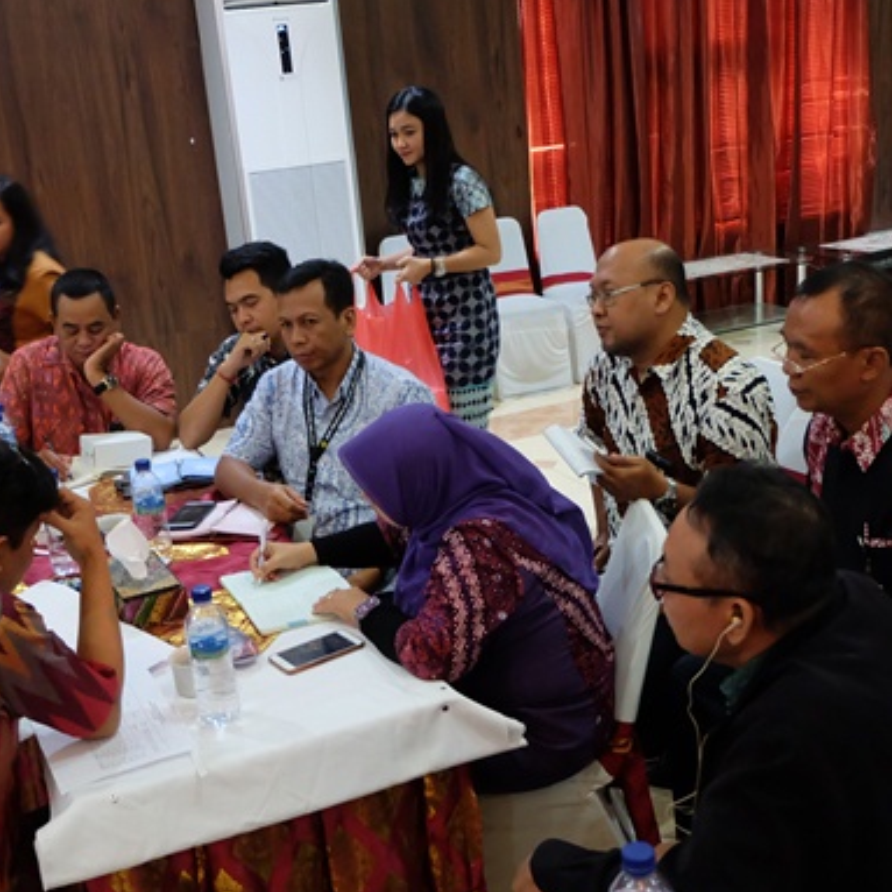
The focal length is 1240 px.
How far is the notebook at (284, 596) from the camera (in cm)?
236.7
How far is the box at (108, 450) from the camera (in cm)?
352.9
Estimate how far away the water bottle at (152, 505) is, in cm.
274.0
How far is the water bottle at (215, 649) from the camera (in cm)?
197.8
